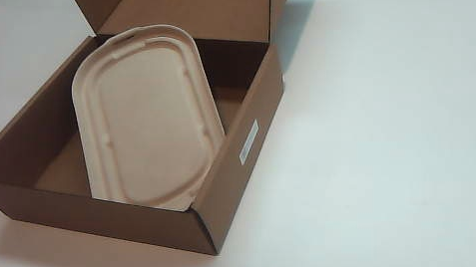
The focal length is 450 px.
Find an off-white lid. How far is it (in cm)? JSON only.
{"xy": [149, 118], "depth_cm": 40.7}
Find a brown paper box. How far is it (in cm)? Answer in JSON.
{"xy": [229, 167], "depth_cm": 34.3}
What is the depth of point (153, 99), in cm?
41.6
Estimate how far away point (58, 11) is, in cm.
64.7
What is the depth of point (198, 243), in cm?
33.7
